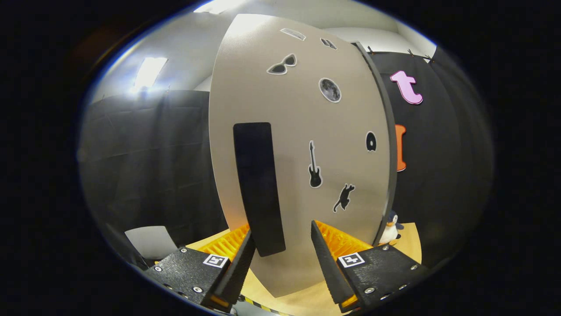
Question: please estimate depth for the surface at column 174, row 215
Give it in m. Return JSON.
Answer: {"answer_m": 0.742}

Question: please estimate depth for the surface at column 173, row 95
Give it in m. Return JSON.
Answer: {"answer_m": 0.691}

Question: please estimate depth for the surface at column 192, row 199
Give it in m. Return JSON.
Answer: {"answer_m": 0.888}

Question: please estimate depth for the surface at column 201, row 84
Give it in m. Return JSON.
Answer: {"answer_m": 2.006}

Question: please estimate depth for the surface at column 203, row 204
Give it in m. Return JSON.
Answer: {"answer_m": 0.952}

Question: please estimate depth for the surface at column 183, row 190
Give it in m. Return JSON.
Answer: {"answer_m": 0.839}

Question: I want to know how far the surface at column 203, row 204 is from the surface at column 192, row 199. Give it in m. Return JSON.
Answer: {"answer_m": 0.102}

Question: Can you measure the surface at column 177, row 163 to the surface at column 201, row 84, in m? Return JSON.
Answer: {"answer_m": 2.272}

